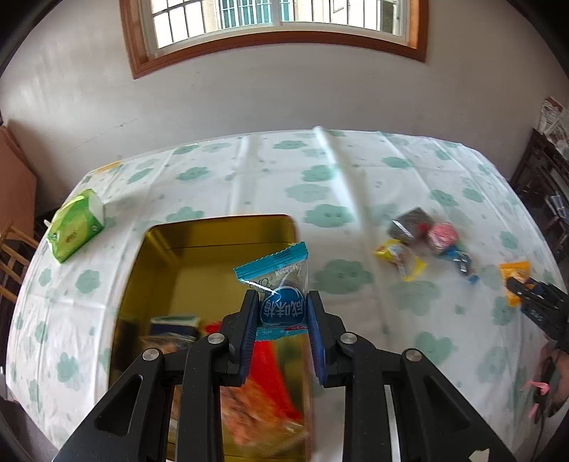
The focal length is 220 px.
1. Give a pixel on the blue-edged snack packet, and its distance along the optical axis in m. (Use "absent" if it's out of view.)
column 279, row 281, 0.117 meters
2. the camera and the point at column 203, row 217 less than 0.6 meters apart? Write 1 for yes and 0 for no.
1
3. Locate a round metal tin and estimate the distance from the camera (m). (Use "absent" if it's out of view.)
absent
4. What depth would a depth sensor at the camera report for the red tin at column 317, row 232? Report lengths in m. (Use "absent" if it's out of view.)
absent
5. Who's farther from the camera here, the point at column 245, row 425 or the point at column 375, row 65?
The point at column 375, row 65
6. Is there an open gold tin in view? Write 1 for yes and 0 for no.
1
